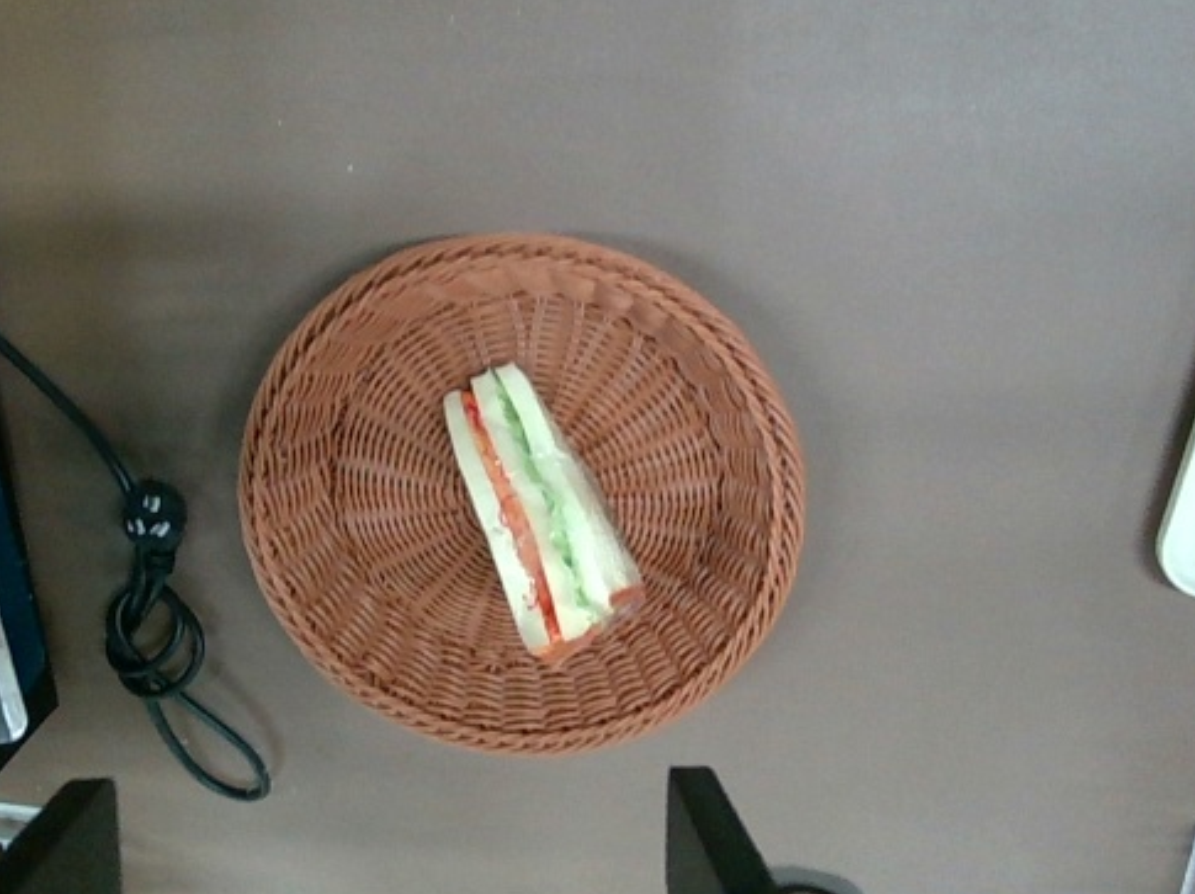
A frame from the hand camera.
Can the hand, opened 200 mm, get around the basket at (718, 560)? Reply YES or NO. NO
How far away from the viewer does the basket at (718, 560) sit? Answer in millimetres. 529
